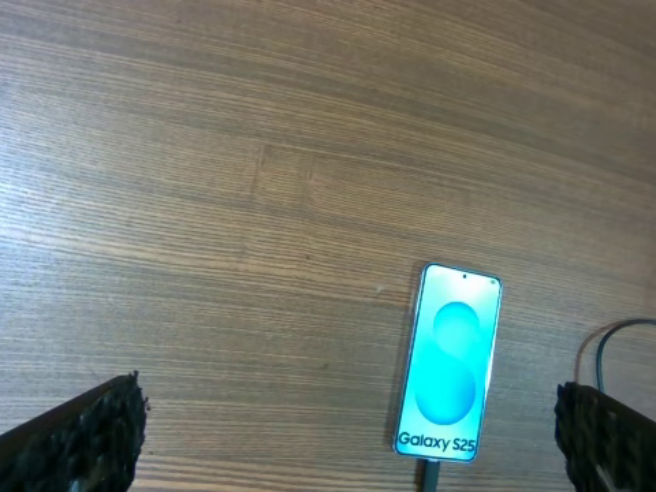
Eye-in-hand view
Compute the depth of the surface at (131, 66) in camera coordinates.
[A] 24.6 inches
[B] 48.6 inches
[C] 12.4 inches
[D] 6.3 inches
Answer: C
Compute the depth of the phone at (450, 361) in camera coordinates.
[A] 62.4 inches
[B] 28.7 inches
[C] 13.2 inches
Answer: C
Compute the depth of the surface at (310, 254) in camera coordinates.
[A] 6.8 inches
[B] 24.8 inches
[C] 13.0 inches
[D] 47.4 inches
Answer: C
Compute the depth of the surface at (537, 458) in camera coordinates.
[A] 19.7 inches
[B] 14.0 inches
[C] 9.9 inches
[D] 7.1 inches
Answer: B
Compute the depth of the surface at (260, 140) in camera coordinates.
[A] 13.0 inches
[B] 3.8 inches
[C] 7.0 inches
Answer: A
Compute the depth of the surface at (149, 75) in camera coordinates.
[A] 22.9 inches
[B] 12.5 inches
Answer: B
